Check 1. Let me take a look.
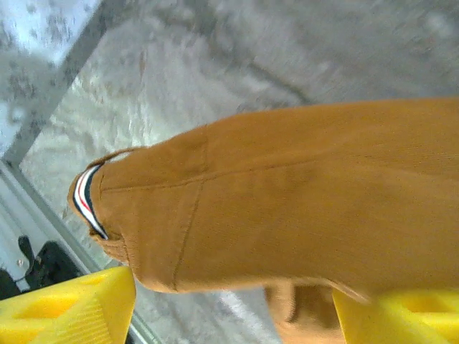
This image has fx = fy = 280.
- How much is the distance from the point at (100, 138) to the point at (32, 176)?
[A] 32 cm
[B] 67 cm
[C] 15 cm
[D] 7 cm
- C
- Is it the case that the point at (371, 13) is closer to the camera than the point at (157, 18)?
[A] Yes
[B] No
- A
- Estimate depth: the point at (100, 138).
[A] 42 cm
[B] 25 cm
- A
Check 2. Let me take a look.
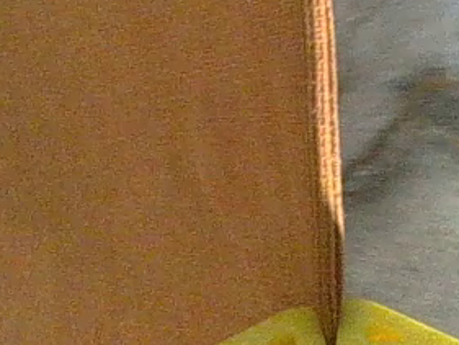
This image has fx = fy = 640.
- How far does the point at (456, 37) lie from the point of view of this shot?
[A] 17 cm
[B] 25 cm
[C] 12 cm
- C
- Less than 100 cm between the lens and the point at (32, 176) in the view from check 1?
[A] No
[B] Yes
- B
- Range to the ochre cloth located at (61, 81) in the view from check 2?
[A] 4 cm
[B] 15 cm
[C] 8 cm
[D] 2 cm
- B
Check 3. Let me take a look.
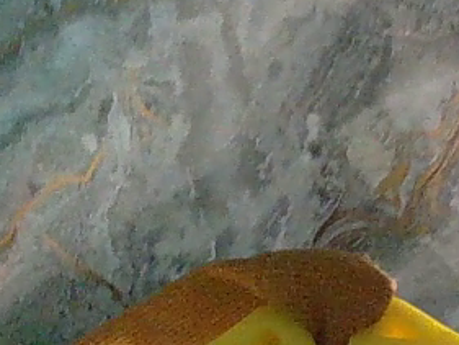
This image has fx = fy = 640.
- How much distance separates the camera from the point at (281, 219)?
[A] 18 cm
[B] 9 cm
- A
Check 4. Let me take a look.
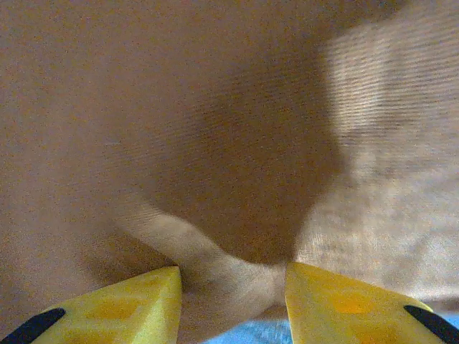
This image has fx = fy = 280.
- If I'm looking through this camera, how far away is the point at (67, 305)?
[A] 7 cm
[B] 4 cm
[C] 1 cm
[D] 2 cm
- A
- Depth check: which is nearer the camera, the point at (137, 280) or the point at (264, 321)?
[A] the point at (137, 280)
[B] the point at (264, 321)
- A
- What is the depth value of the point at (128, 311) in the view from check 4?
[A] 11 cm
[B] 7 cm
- B
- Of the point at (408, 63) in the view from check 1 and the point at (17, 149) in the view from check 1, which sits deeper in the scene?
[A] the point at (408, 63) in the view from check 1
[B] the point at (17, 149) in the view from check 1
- B
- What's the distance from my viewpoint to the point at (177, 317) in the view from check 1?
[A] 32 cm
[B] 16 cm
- A
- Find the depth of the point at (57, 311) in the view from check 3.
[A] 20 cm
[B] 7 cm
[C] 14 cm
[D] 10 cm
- A
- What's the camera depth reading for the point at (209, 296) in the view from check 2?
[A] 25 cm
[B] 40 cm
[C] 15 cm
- C
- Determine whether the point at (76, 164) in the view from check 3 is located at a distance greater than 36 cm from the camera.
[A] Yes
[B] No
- B
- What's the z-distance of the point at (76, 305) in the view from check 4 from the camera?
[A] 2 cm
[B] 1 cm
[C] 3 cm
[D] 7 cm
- D
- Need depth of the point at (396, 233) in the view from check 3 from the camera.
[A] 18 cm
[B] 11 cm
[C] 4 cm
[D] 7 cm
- A
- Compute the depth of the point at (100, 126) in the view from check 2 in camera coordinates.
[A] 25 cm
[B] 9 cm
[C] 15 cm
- C
